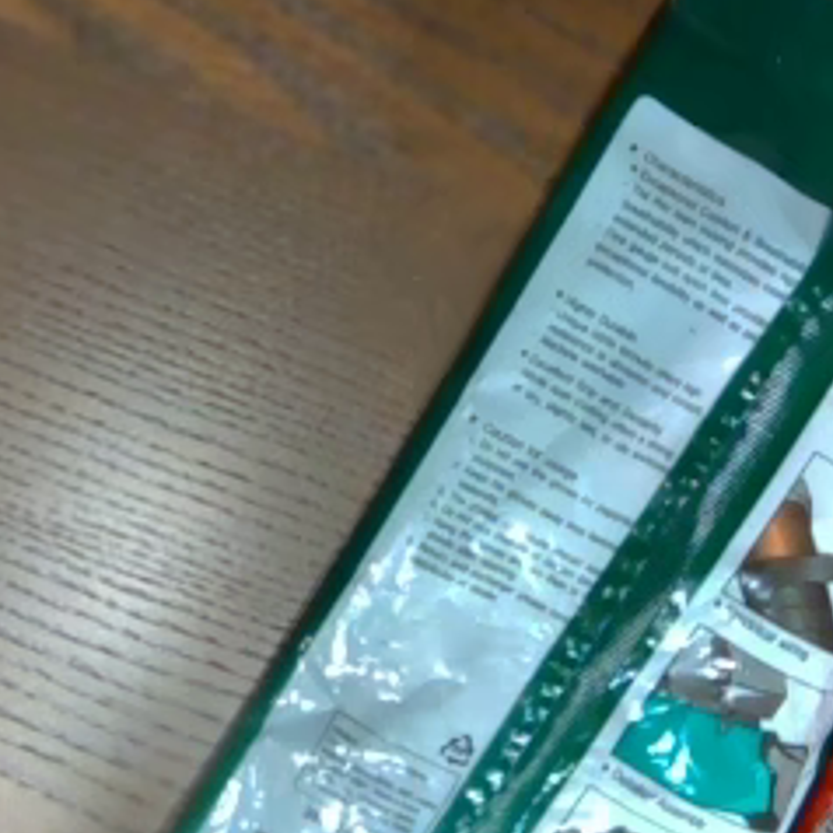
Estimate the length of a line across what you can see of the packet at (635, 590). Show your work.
Real size ≈ 11.9 cm
Endpoints: (411, 441), (830, 721)
Size in pixels = √((830 − 411)² + (721 − 441)²) = 504 px
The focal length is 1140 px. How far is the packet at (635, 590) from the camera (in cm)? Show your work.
Distance from the camera = focal length × real size ÷ size in pixels = 1140 × 11.9 ÷ 504 = 26.9 cm
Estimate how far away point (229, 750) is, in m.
0.282
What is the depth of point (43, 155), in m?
0.250
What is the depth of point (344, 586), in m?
0.266
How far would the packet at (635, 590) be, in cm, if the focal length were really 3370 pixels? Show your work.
Distance from the camera = focal length × real size ÷ size in pixels = 3370 × 11.9 ÷ 504 = 79.6 cm
